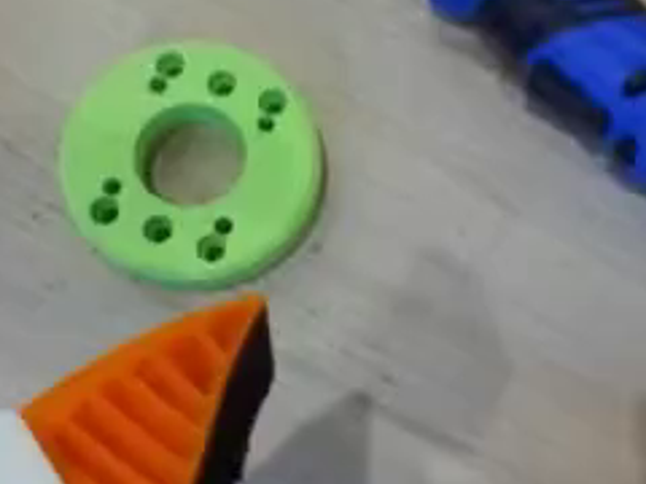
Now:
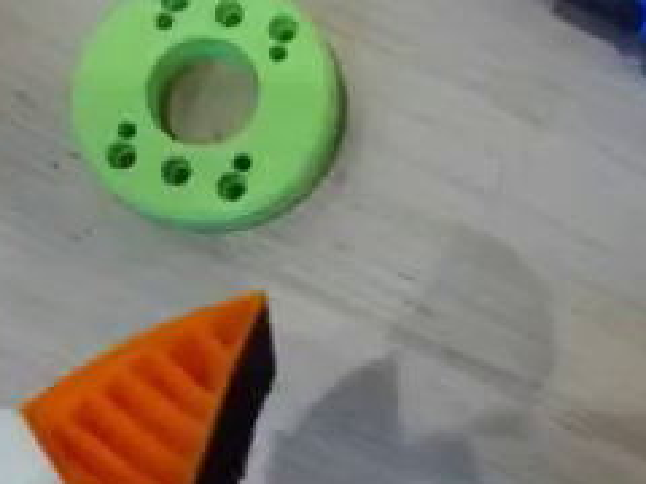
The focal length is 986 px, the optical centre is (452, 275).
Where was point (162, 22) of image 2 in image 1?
[155, 86]
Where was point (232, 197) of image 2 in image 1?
[210, 258]
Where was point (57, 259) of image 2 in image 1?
[29, 308]
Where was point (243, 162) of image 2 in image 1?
[224, 225]
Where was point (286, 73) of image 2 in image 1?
[272, 144]
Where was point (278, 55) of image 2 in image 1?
[266, 126]
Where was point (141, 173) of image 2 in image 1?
[122, 229]
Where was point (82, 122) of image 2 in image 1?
[67, 176]
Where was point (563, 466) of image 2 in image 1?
out of view
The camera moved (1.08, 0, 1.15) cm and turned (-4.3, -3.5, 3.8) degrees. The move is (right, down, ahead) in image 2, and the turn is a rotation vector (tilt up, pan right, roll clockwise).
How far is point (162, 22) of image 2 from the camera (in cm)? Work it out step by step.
In image 1: (155, 86)
Lens distortion: small
Corrected for the turn = (155, 86) rotated by (4.3, 3.5, -3.8) degrees = (201, 30)
Shift in x = 201 - 162 = 39 px
Pixels from centre = 201 - 452 = -251 px
Depth = (focal length * move right - pixels from centre * move ahead) / shift = (986 * 1.08 - (-251) * 1.15) / 39 = (1064.88 - (-288.65)) / 39 = 1353.53 / 39 = 34.7 cm
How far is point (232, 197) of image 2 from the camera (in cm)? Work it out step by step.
In image 1: (210, 258)
Lens distortion: small
Corrected for the turn = (210, 258) rotated by (4.3, 3.5, -3.8) degrees = (269, 198)
Shift in x = 269 - 232 = 37 px
Pixels from centre = 269 - 452 = -183 px
Depth = (focal length * move right - pixels from centre * move ahead) / shift = (986 * 1.08 - (-183) * 1.15) / 37 = (1064.88 - (-210.45)) / 37 = 1275.33 / 37 = 34.5 cm
